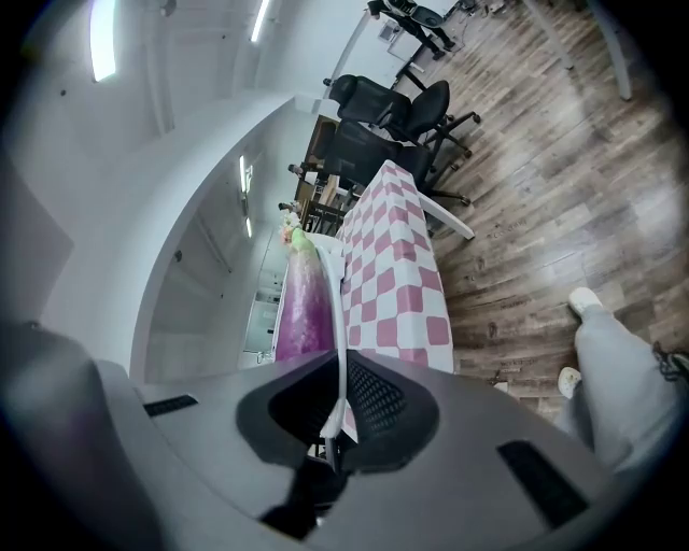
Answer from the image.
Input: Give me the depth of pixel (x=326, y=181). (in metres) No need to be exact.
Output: 2.44
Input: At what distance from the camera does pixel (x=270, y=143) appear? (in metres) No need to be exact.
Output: 3.75
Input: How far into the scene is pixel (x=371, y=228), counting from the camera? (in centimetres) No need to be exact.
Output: 61
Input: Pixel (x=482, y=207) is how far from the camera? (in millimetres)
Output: 851
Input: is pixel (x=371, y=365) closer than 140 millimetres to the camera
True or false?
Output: True.
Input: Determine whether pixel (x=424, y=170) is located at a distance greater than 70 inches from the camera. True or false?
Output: False.
